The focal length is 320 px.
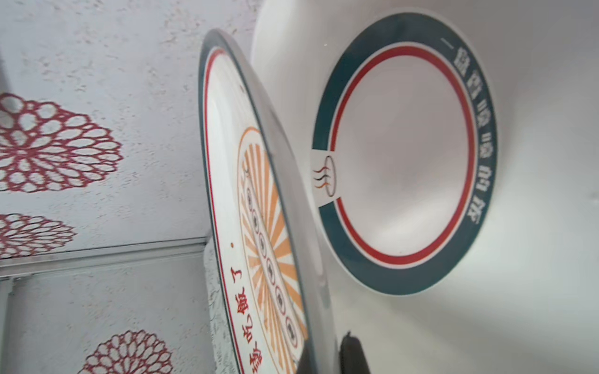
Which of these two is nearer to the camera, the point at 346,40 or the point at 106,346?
the point at 346,40

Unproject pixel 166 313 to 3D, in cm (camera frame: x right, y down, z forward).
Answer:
(-30.5, 27.6, 79.0)

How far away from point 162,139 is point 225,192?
1.022ft

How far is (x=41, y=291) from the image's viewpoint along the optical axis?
2.357ft

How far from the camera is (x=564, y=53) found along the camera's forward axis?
5.12 inches

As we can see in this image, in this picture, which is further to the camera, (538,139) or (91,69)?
(91,69)

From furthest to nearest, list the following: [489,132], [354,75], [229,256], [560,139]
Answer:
[354,75] > [229,256] > [489,132] > [560,139]

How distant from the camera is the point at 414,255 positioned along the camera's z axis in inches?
8.16

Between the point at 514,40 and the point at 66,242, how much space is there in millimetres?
811

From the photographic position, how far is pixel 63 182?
515 mm

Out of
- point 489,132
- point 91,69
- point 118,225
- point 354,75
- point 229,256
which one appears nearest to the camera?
point 489,132

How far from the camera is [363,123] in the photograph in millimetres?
249

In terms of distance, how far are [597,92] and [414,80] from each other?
0.101 m

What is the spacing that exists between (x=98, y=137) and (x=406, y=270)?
423mm

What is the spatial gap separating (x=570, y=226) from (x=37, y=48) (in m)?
0.434

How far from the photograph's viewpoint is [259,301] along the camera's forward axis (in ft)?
0.597

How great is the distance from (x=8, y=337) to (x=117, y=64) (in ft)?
2.004

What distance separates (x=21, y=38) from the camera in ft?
1.013

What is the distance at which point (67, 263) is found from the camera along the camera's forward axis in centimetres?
74.1

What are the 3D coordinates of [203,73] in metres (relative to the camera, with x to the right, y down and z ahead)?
(-0.054, -0.062, 0.190)

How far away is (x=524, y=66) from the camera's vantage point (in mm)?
145

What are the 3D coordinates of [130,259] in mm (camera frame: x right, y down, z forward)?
(-392, 158, 798)

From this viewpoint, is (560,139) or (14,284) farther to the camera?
(14,284)
